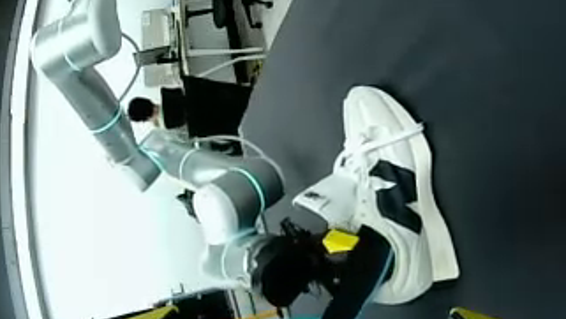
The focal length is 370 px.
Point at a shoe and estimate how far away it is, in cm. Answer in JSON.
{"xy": [376, 187], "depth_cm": 43.3}
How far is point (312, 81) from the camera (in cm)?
72.8
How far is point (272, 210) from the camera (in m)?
1.155
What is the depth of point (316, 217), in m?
0.828
